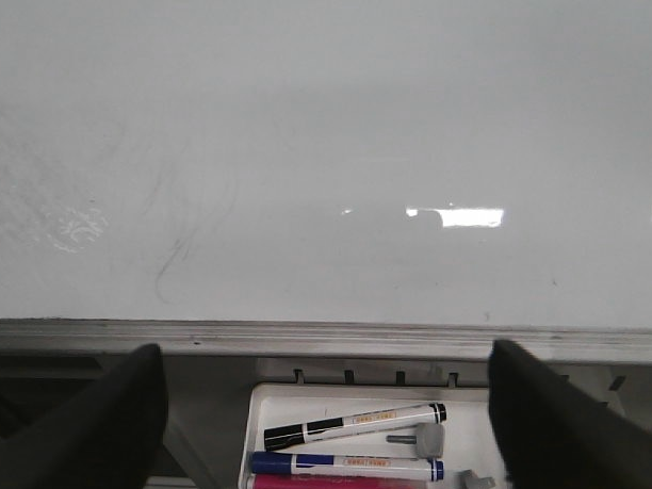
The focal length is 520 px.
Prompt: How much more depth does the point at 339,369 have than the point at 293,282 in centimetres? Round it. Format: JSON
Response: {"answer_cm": 12}

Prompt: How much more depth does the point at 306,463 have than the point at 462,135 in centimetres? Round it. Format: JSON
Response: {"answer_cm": 13}

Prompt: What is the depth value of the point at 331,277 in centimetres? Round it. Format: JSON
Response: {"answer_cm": 28}

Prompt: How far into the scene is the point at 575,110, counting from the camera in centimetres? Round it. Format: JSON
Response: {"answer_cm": 26}

